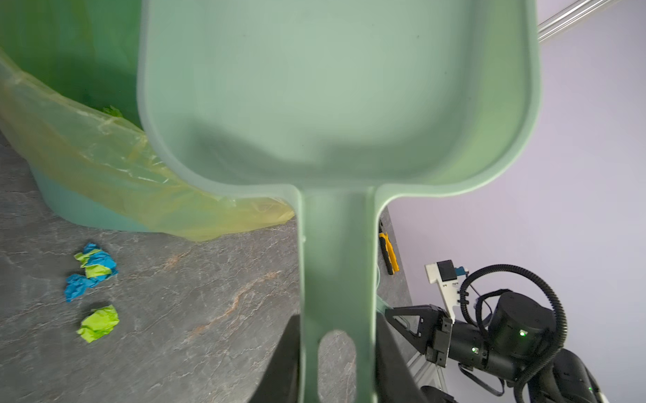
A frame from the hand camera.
Ranking the spot at pixel 222,242 and the spot at pixel 521,252 by distance from the camera, which comes out farther? Answer in a sentence. Depth comparison of the spot at pixel 222,242 and the spot at pixel 521,252: the farther is the spot at pixel 521,252.
For this image, determine the depth of the spot at pixel 204,303. Answer in a sentence. Measured from the camera, the spot at pixel 204,303 is 36.5 centimeters away.
What's the depth to the spot at pixel 181,210? Answer in a sentence. Along the camera's viewing axis, the spot at pixel 181,210 is 19.8 centimeters out.
How far away does the spot at pixel 312,222 sit from the point where this was shot? Tell me briefly. The spot at pixel 312,222 sits 7.5 centimeters from the camera.
How far is the spot at pixel 98,281 from me, looking through this camera? Answer in a sentence. From the viewpoint of this photo, the spot at pixel 98,281 is 29.4 centimeters away.
Does the gap between the lens and the spot at pixel 581,97 exceed 100 centimeters? Yes or no? No
